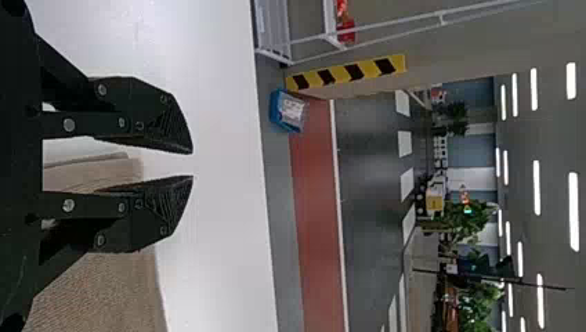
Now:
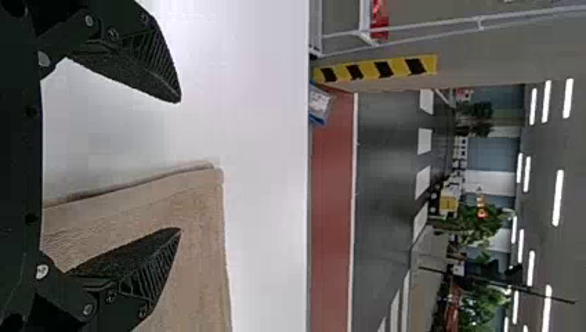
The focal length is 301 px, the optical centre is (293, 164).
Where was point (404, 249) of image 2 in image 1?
[395, 253]
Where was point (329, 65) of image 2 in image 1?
[300, 72]
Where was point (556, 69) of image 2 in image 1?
[519, 60]
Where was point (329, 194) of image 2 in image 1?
[313, 203]
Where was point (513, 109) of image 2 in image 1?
[485, 106]
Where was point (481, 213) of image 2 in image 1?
[467, 210]
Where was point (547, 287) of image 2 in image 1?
[538, 276]
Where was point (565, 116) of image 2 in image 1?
[534, 108]
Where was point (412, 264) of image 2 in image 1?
[405, 268]
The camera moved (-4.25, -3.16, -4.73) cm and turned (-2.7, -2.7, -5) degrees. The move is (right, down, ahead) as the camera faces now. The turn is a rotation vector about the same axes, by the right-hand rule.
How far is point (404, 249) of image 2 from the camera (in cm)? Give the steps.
Match in image 1: (395, 253)
Lens distortion: small
Without the rotation = (395, 253) rotated by (2.7, 2.7, 5) degrees = (402, 248)
Shift in x = 402 - 404 = -2 px, too small to triangulate
Depth by eye ≈ 547.1 cm
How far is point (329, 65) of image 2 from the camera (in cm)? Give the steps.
Match in image 1: (300, 72)
Lens distortion: small
Without the rotation = (300, 72) rotated by (2.7, 2.7, 5) degrees = (323, 58)
Shift in y = 58 - 65 = -7 px, too small to triangulate
Depth by eye ≈ 202.2 cm
